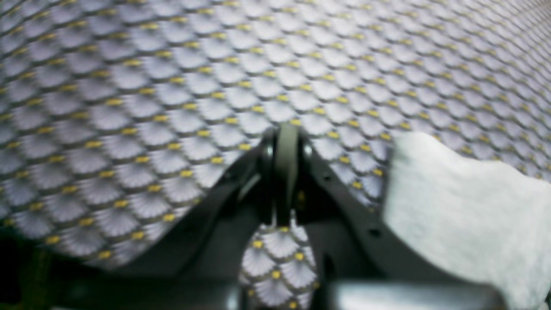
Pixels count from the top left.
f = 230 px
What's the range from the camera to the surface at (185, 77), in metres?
0.217m
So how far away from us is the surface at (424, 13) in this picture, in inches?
11.0in
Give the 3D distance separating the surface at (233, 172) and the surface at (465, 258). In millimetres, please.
217mm
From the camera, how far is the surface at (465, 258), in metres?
0.194m
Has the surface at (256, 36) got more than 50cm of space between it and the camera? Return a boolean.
false
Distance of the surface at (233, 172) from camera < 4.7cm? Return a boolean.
false
